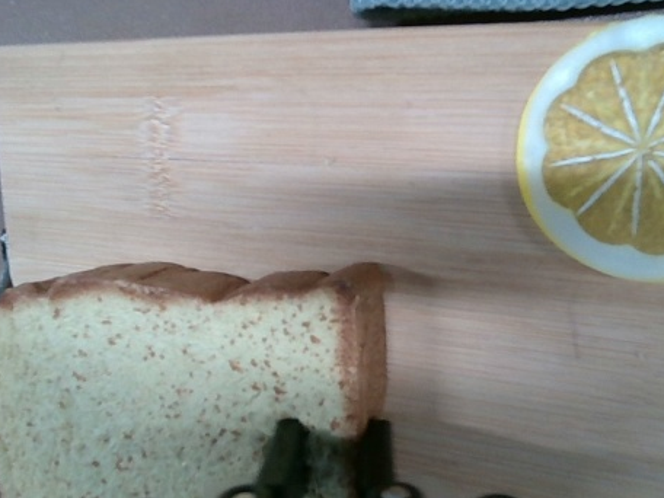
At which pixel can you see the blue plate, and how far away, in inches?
No blue plate in view

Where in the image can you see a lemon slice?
(653, 147)

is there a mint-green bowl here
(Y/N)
N

